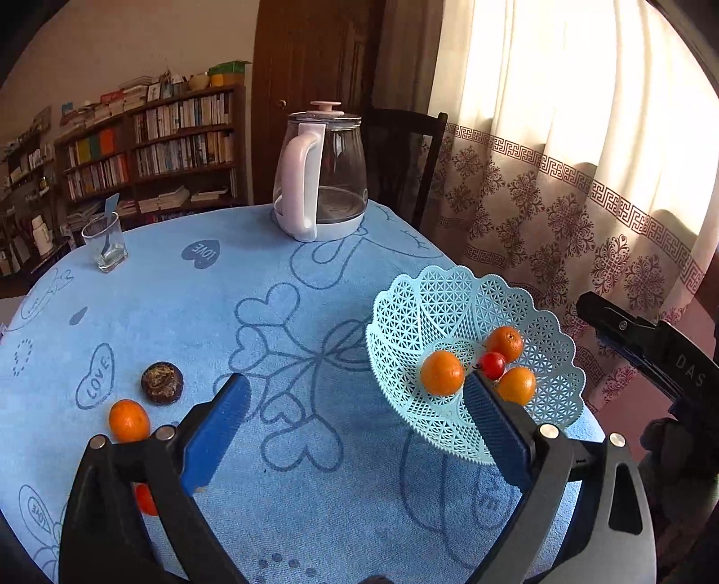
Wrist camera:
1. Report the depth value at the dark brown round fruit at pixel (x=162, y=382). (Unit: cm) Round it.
Looks like 18 cm.
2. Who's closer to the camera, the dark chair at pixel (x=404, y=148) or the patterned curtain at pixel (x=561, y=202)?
The patterned curtain is in front.
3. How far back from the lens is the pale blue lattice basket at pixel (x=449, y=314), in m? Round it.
I'd estimate 0.29 m.
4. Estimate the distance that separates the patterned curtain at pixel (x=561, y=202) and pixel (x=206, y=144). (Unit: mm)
Best guess: 1880 mm.
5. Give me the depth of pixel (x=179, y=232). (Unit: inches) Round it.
Roughly 16 in from the viewpoint.
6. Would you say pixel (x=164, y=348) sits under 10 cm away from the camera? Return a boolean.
False
